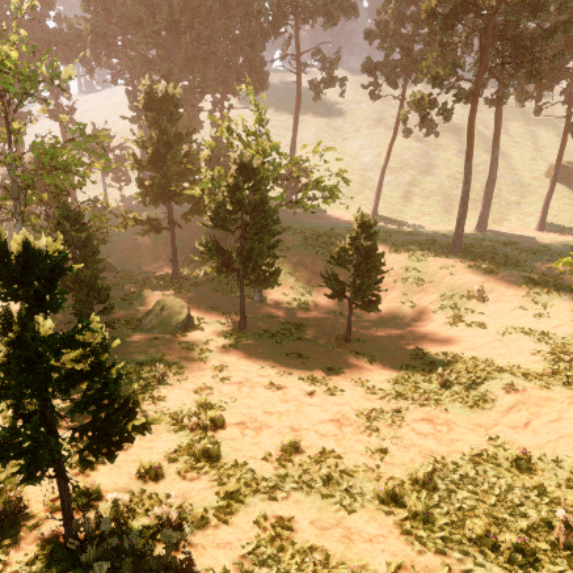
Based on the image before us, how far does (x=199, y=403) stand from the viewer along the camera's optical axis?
1353 cm

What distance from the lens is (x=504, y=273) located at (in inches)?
1079

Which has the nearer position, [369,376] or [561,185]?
[369,376]

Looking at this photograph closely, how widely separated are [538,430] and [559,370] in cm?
444

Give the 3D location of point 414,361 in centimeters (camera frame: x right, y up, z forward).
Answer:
(567, -343, 1883)

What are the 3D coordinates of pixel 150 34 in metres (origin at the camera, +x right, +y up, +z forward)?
(-13.82, 24.79, 44.44)

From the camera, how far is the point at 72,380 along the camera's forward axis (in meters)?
7.11

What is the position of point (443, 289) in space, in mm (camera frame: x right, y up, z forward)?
(9466, -344, 26357)

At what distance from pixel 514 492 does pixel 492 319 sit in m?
14.1

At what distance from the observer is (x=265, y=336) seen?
68.7ft

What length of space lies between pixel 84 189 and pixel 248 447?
229 ft

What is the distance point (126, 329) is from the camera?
21267mm

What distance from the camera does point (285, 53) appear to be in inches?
1885

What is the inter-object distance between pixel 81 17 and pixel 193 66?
1415cm

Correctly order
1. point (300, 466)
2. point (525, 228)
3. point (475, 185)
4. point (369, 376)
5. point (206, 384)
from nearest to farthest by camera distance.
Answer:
point (300, 466), point (206, 384), point (369, 376), point (525, 228), point (475, 185)

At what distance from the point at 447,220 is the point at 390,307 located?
82.8 feet

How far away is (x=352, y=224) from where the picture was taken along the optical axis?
135 ft

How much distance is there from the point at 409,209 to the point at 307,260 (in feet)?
78.6

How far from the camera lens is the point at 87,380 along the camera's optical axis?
7.06 m

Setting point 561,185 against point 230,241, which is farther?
point 561,185

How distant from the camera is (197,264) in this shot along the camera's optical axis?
117 feet

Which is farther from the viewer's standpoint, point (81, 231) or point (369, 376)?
point (81, 231)

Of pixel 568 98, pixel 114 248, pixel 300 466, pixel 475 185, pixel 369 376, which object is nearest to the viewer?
pixel 300 466
